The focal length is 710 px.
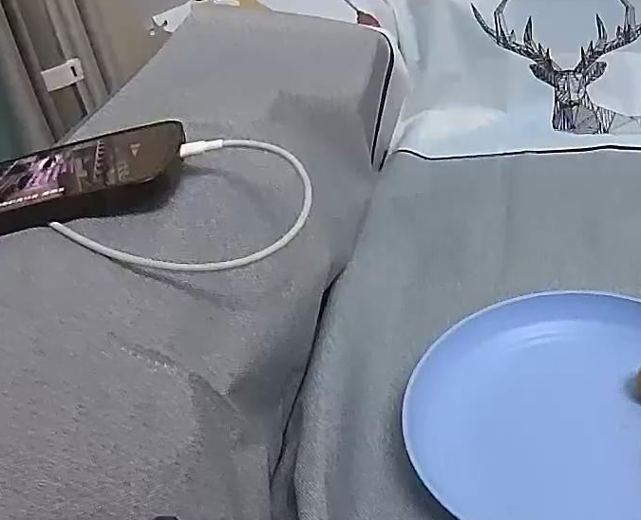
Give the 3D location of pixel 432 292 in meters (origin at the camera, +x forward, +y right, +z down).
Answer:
(0.492, 0.079, 0.023)

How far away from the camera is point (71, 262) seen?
321mm

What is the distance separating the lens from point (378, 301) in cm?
48.0

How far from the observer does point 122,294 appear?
308mm

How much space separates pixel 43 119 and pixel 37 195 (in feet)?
1.933

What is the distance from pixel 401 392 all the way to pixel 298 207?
0.126 meters

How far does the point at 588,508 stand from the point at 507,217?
0.927 feet

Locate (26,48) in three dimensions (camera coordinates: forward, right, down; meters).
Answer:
(0.840, -0.389, -0.282)

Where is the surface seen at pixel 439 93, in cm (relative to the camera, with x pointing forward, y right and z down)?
(72.2, 12.0, -17.7)

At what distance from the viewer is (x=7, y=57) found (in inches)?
32.70

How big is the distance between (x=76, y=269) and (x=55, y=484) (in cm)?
11.1

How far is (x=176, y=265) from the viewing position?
1.031ft

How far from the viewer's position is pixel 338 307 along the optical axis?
1.503 feet

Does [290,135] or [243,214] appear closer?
[243,214]

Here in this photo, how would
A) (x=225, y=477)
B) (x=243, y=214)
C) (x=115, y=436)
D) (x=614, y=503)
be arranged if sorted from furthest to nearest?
1. (x=243, y=214)
2. (x=614, y=503)
3. (x=225, y=477)
4. (x=115, y=436)

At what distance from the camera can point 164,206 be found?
0.357 m

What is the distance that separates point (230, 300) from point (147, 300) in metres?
0.044

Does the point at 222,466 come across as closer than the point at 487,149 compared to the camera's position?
Yes

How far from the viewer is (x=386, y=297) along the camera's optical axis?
0.488 metres

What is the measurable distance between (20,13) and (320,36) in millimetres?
509

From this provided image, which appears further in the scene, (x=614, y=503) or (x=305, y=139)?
(x=305, y=139)

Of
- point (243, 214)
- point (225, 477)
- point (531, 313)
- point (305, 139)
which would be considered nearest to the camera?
point (225, 477)

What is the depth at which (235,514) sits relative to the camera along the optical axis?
0.285 meters
